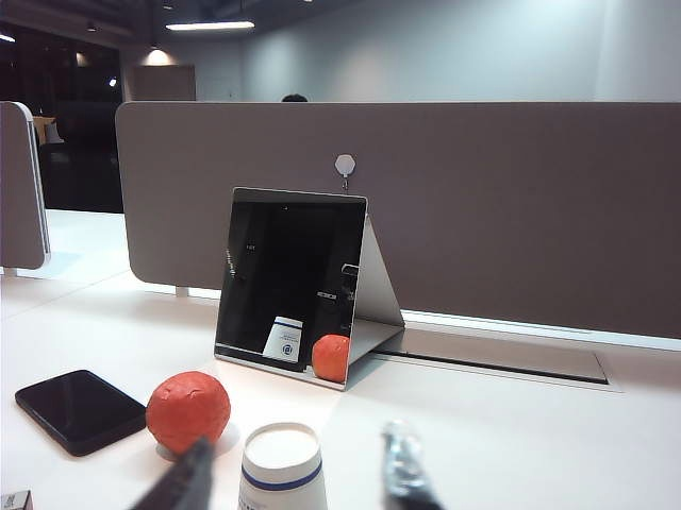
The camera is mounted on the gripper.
How far does the TCP still need to travel forward to reach the level of the orange ball at (x=187, y=408)?

Approximately 23.2 cm.

How far off are the gripper fingertips from the cup at (x=282, y=477)?

Approximately 24.6 cm.

How far should the hand move laterally to line up with the orange ball at (x=187, y=408)?

13.7 cm to the left.

